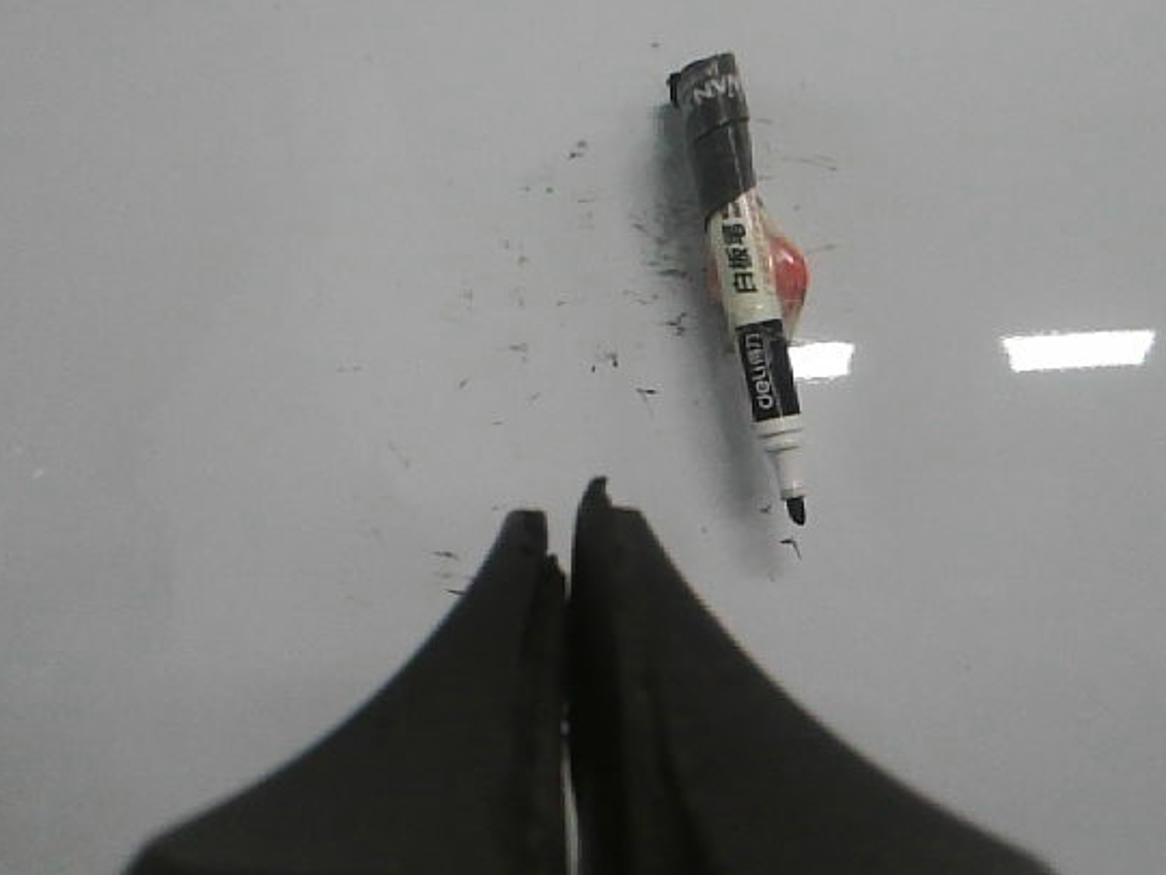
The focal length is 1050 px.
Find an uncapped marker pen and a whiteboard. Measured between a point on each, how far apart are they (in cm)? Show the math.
Uncapped marker pen: pixel (746, 292), depth ≈ 30.0 cm
Whiteboard: pixel (169, 197), depth ≈ 35.0 cm
Gap in the image plane ≈ 18.6 cm
Depth gap = 35.0 - 30.0 = 5.0 cm
Straight-line distance = √(gap in the image plane² + depth gap²) = √(18.6² + 5.0²) = 19.3 cm
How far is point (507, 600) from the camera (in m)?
0.100
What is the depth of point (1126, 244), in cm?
31.6
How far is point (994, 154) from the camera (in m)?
0.323
